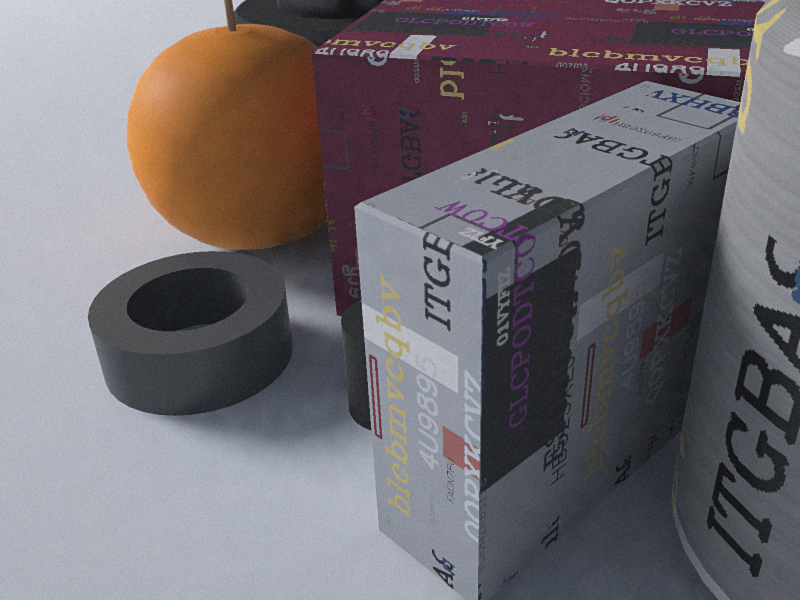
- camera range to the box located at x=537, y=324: 0.136 meters
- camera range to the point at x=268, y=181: 0.246 meters
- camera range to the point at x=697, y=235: 0.165 meters
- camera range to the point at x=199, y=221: 0.256 meters
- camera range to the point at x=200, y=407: 0.212 meters
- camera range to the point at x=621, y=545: 0.171 meters
